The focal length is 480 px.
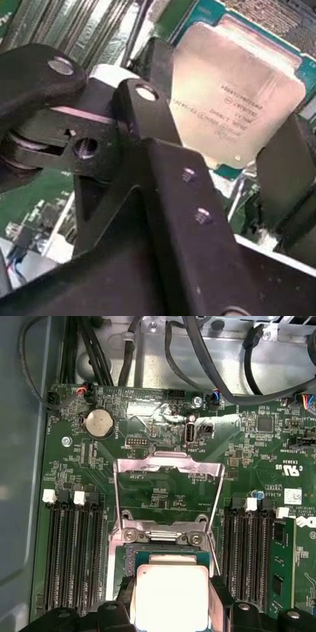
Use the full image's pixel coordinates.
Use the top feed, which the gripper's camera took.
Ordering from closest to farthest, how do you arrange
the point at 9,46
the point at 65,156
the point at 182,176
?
1. the point at 182,176
2. the point at 65,156
3. the point at 9,46

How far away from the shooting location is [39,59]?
0.344ft

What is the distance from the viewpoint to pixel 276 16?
162 mm

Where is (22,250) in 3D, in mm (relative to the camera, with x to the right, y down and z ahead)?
(-63, 43, 230)

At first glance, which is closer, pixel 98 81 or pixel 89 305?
pixel 89 305

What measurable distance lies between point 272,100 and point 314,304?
0.254 ft

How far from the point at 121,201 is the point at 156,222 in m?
0.016

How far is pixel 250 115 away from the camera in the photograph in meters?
0.150

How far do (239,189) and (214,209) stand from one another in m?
0.129

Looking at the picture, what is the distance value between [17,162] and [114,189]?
0.022 meters

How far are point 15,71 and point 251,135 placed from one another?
0.272 feet

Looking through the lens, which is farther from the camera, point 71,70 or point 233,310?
point 71,70

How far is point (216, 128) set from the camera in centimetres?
15.3

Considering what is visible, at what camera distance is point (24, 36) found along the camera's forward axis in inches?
6.84

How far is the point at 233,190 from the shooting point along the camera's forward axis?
0.675 feet

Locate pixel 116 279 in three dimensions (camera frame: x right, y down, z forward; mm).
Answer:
(-6, 17, 69)

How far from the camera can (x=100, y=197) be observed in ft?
0.361

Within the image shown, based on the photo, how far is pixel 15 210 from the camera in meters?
0.232

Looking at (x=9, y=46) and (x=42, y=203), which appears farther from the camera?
(x=42, y=203)

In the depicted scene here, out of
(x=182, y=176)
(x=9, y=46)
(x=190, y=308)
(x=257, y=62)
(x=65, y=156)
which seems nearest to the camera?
(x=190, y=308)

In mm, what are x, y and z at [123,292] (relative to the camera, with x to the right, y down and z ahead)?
(-5, 19, 68)

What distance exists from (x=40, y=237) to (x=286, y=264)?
0.173m

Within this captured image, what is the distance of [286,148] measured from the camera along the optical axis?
0.145 metres
